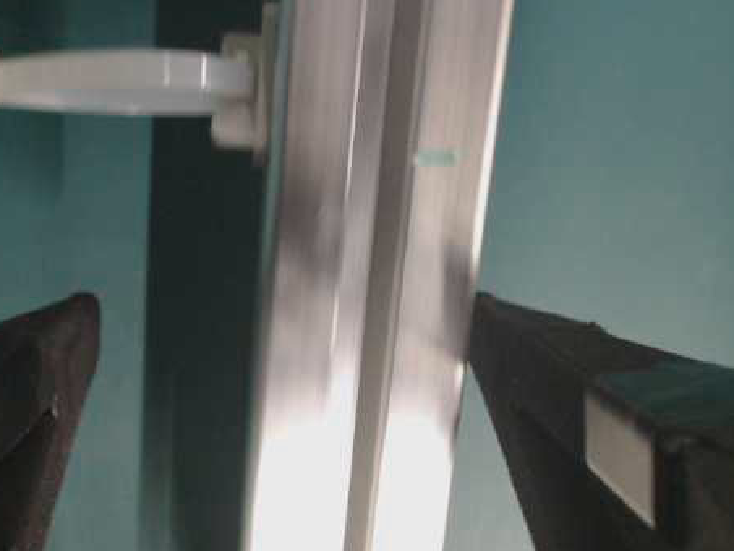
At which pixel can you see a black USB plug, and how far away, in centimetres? The camera can't see the black USB plug from here.
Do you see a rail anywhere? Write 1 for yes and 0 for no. 1
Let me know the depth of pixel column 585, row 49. 18.9 cm.
